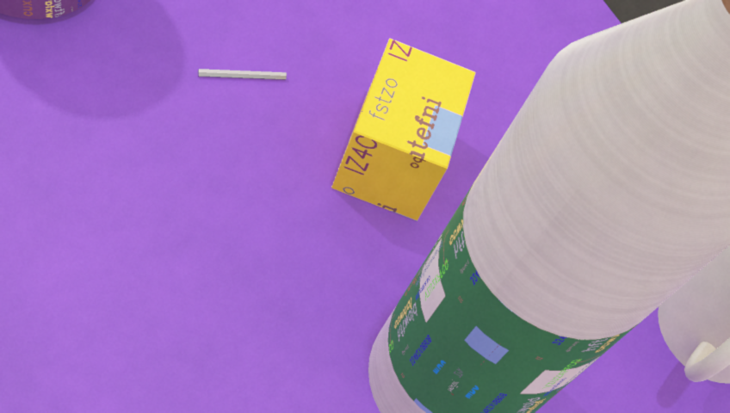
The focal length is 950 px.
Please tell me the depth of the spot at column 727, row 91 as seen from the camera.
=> 27.8 centimetres
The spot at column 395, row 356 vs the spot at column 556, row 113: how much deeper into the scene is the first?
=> 15.3 centimetres
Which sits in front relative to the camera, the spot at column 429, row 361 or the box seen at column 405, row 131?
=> the spot at column 429, row 361
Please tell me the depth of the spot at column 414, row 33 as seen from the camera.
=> 64.6 centimetres
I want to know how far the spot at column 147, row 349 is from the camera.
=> 48.5 centimetres
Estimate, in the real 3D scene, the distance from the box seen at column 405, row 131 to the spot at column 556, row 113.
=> 21.7 centimetres
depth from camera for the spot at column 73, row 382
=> 46.7 centimetres
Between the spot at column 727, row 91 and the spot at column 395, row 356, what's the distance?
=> 23.3 centimetres
